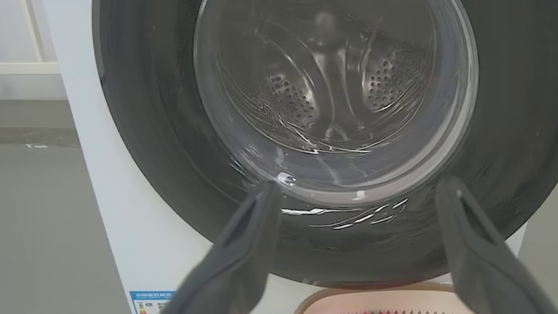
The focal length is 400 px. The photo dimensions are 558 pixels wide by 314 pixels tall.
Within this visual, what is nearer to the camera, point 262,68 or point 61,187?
point 262,68

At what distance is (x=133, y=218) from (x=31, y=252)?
0.573 m

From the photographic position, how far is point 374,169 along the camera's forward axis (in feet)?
1.739

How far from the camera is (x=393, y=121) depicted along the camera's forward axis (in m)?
0.519

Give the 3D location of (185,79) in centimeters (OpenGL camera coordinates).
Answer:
(-10.7, 9.1, -49.7)

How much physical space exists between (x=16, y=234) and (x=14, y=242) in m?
0.035

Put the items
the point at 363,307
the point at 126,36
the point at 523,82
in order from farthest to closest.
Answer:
the point at 363,307 > the point at 126,36 > the point at 523,82

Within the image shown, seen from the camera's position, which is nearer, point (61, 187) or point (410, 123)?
point (410, 123)

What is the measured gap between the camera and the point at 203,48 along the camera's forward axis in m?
0.495

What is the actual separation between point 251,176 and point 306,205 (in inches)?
3.12

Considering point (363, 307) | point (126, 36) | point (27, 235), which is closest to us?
point (126, 36)

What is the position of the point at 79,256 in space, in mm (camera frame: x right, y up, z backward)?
(-443, -227, -989)

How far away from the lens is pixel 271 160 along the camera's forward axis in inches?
21.83

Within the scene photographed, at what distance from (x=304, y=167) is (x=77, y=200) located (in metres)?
0.892

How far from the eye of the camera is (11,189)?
4.258 ft

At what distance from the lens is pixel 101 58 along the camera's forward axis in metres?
0.467

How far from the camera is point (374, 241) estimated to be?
492 millimetres

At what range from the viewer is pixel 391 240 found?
484 mm

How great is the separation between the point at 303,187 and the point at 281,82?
0.144 m

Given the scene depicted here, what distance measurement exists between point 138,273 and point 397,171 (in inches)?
16.40

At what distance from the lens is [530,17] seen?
12.93 inches

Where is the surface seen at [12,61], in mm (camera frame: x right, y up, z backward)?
(-960, 351, -1624)

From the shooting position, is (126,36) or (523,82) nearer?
(523,82)
